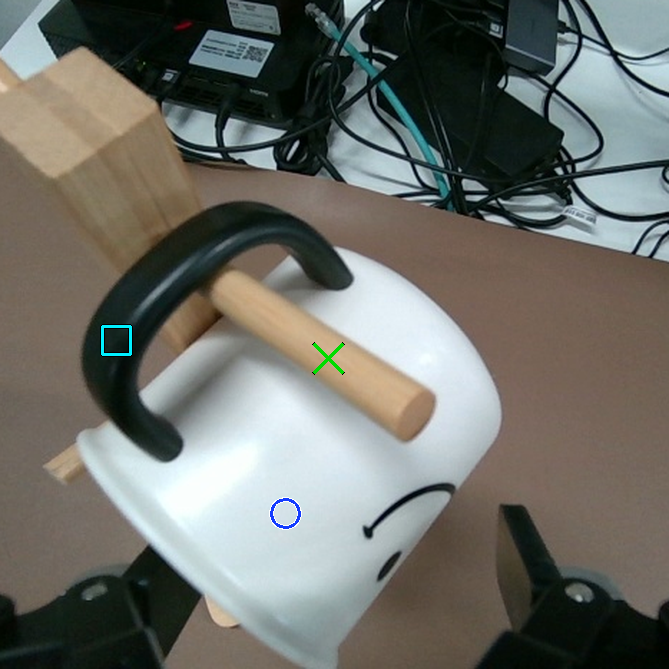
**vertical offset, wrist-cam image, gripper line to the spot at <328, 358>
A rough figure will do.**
6 centimeters up

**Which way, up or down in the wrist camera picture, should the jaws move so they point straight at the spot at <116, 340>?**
up

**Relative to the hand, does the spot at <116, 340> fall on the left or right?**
left

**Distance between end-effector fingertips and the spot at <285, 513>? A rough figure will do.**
5 centimeters

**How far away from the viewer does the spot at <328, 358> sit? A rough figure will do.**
10 centimeters

